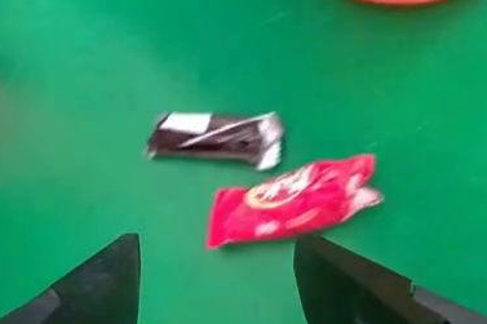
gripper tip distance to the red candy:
91 mm
